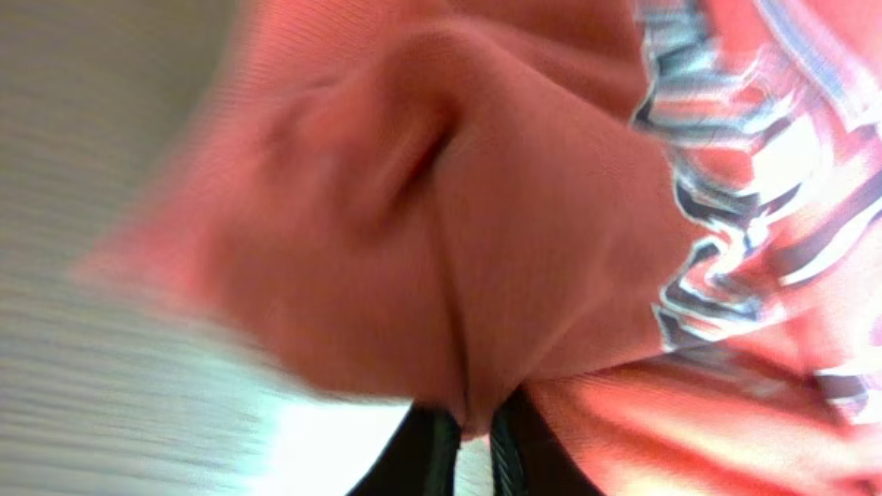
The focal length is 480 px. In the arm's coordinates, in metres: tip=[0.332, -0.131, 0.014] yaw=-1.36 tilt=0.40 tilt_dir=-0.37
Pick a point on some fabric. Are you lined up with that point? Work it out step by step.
Fabric: pixel (559, 182)
Going straight down, the gripper lands at: (446, 354)
Error right in the picture ≈ 0.024 m
Error up in the picture ≈ 0.043 m
Picture right, in the arm's axes = (cos(yaw), sin(yaw)) = (cos(-1.36), sin(-1.36)) = (0.209, -0.978)
Picture up, in the arm's axes = (-sin(yaw), cos(yaw)) = (0.978, 0.209)
Move = error right * picture right + error up * picture up = 0.024 * (0.209, -0.978) + 0.043 * (0.978, 0.209) = (0.047, -0.014) m
Goal = tip + move = (0.332, -0.131) + (0.047, -0.014) = (0.379, -0.145) m
Distance to move = sqrt(0.047^2 + (-0.014)^2) = 0.049 m
Lined up (within 0.02 m)? 0.049 >= 0.02, so no
